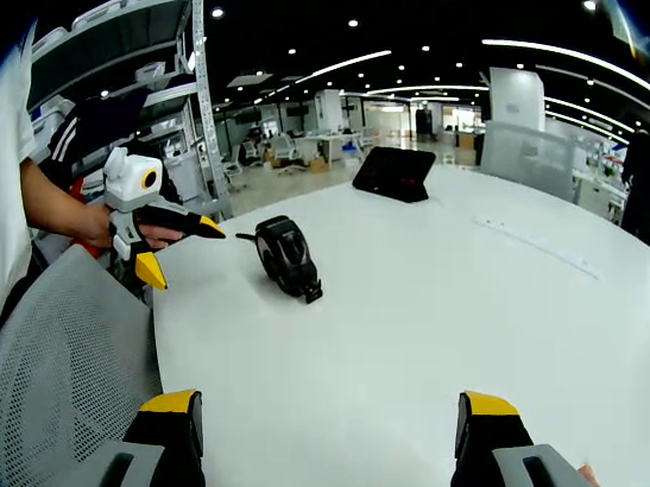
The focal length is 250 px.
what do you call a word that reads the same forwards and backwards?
it's called a palindrome.
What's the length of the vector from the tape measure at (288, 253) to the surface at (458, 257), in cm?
24.4cm
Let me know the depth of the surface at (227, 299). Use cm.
30.5cm
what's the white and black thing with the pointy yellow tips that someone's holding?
a hand-held gripper
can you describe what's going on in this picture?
a wide-angle view shows a white table in a big office-like space with a dark ceiling and bright strip lights. a few things sit on the table, including a black tape measure, a dark tablet-like item and a thin white strip. at the left someone is holding a white and black gripper with yellow tips, and there are metal shelves behind them.
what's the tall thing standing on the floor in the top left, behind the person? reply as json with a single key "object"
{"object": "metal shelving unit"}
